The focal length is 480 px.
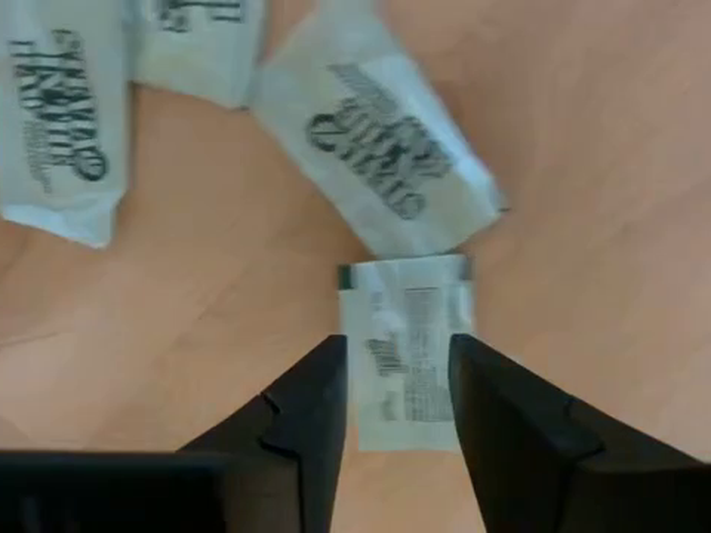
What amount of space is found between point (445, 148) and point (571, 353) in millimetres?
65

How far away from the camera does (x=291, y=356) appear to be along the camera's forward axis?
13.4 centimetres

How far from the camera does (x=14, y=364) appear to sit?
0.14m

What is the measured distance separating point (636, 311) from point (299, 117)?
0.10m

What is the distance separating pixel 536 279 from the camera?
0.401ft

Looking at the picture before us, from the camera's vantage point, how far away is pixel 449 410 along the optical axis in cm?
13.8

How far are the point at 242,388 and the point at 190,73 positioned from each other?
0.09m

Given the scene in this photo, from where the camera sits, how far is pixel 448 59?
10.5 cm

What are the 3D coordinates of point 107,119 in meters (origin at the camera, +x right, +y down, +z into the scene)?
(-0.059, -0.035, 0.111)

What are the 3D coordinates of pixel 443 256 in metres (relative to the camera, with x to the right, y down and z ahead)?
(0.022, -0.002, 0.121)

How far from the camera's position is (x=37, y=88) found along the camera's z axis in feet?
0.36

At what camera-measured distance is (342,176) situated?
11.5 cm

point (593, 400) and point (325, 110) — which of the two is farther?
point (593, 400)

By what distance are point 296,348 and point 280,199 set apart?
0.04m

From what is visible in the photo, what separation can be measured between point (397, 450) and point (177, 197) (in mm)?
96

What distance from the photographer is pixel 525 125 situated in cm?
10.9

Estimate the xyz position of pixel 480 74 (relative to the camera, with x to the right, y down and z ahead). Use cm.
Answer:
(2.7, -4.2, 10.5)

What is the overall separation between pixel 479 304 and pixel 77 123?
10.9 centimetres

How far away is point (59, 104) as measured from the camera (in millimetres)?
111

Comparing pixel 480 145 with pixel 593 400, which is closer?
pixel 480 145
